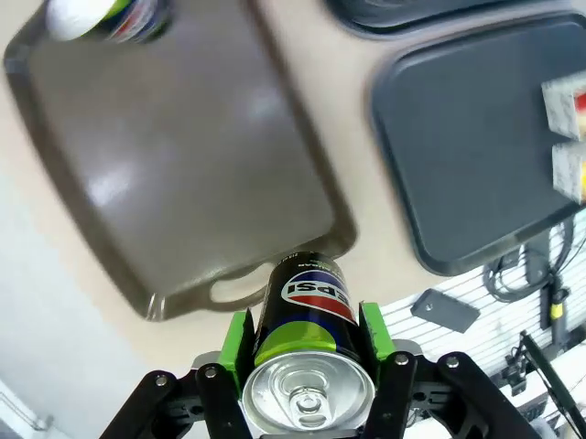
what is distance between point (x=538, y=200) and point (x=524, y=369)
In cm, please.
54.8 cm
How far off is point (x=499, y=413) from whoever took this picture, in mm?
74 mm
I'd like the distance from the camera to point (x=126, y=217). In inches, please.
13.6 in
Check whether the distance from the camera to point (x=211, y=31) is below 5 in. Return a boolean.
False
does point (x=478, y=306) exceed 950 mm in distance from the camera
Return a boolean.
False
